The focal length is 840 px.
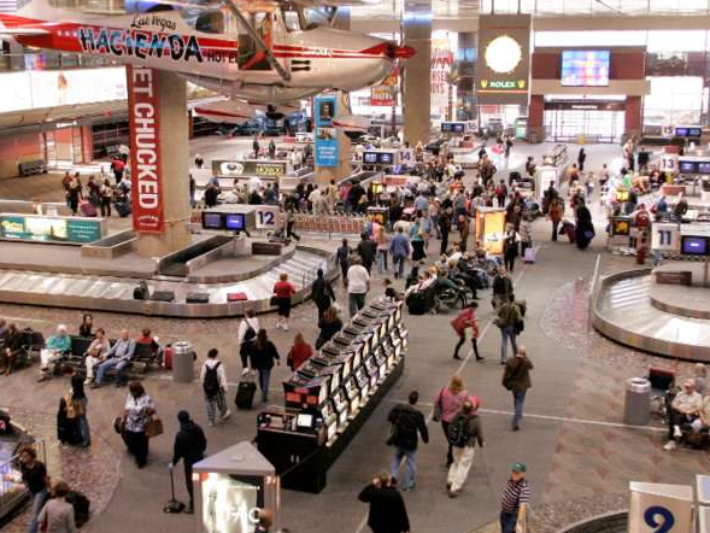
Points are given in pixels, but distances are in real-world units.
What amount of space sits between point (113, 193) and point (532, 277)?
53.8ft

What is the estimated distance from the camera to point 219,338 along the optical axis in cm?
1598

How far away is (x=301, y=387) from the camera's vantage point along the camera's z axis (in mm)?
10213

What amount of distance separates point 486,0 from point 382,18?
18.8m

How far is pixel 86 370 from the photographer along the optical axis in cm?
1406

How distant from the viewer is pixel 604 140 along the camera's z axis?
60153 millimetres

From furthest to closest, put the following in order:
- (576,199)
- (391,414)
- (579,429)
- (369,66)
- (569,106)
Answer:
(569,106) → (576,199) → (369,66) → (579,429) → (391,414)

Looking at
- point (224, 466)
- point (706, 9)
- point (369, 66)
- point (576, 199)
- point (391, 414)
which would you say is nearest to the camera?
point (224, 466)

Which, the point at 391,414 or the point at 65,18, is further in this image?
the point at 65,18

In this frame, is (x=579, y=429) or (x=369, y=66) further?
(x=369, y=66)

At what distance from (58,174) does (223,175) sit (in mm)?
8707

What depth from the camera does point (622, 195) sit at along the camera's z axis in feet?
86.8

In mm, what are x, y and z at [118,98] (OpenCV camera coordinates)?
(-10373, -7382, 36660)

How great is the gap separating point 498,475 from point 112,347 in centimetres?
685

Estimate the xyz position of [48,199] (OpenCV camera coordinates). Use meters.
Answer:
(-12.36, -2.70, 33.70)

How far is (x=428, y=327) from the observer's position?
16.6m

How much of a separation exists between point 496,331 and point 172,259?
7663mm

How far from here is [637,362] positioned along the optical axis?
1480 centimetres

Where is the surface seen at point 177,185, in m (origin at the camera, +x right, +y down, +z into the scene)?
(-4.17, -1.91, 19.73)

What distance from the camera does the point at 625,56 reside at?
177 feet

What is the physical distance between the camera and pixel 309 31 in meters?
15.8

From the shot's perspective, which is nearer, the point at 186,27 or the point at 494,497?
the point at 494,497

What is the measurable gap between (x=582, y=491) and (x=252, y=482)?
4425 mm
